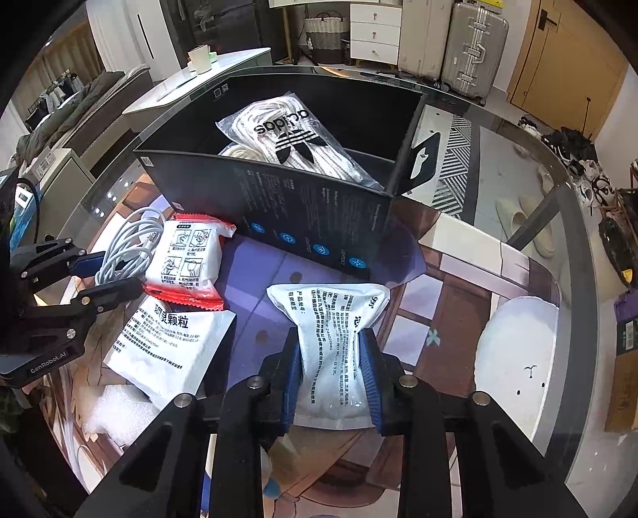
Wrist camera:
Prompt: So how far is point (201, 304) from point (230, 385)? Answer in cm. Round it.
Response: Somewhere around 5 cm.

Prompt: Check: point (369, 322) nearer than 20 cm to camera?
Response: yes

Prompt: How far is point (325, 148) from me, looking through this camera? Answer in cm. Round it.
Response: It's roughly 16 cm from the lens.

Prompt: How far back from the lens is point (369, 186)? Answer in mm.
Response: Its depth is about 176 mm.

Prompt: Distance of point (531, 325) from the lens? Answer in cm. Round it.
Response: Approximately 13 cm.

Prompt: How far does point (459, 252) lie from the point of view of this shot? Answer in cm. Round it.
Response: It's 16 cm away.

